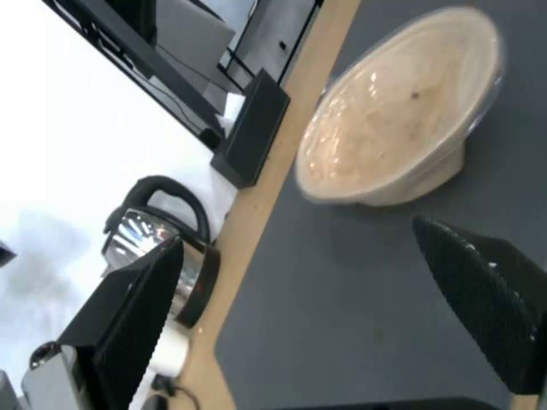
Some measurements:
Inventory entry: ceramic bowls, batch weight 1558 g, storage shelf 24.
Report the depth value at the bowl at pixel (399, 108). Reply in plain English.
The bowl at pixel (399, 108) sits about 11.0 inches away.
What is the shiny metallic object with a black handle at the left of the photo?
It appears to be a kettle.
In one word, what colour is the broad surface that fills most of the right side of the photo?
Grey
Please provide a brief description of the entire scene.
A pale, glossy bowl rests on a dark grey surface with a light wooden edge, seen at a tilted angle. A metallic kettle with a black handle and a black box-like object stand along the left side. Dark gripper fingers are visible at the lower left and the right edge.
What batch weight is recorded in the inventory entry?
1558 g
What's the camera depth reading for the spot at pixel (199, 44)? Reply in plain English.
Around 65.8 inches.
